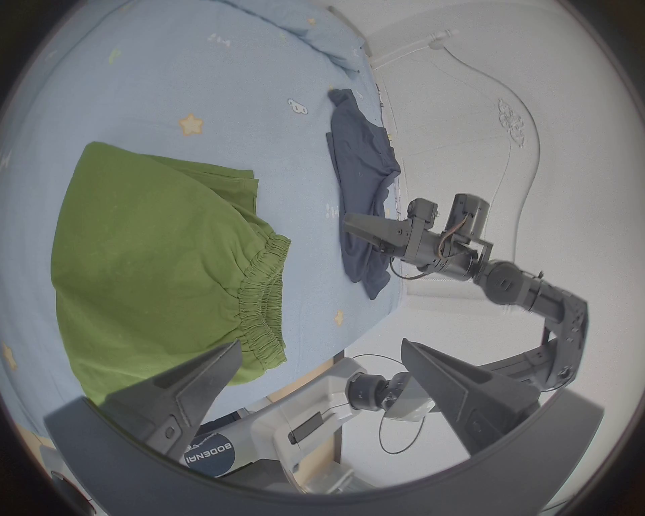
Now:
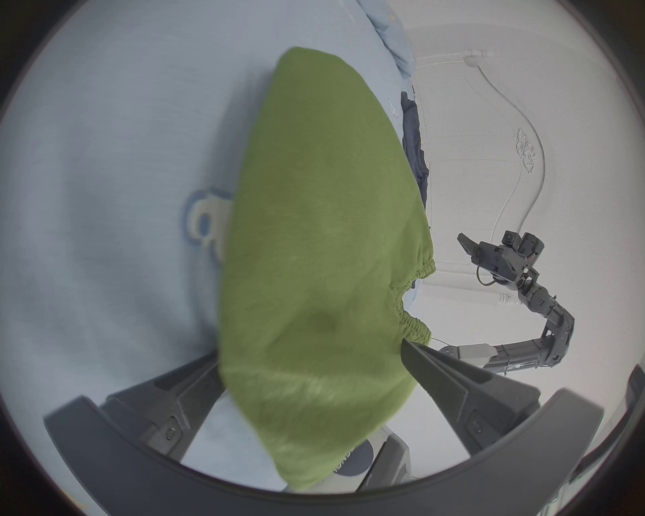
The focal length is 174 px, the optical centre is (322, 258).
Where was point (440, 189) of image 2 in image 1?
[417, 185]
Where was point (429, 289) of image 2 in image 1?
[415, 300]
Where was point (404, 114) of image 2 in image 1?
[336, 108]
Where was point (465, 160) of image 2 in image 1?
[442, 148]
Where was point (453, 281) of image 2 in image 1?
[442, 289]
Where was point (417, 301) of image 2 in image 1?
[402, 314]
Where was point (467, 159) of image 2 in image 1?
[444, 146]
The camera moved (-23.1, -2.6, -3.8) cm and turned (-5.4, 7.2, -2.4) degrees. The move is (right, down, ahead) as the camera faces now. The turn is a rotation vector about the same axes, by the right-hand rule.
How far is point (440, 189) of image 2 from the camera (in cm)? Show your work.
In image 1: (417, 185)
Lens distortion: too large to triangulate
Depth: about 70.4 cm
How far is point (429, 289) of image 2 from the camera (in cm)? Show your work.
In image 1: (415, 300)
Lens distortion: too large to triangulate
Depth: about 77.1 cm
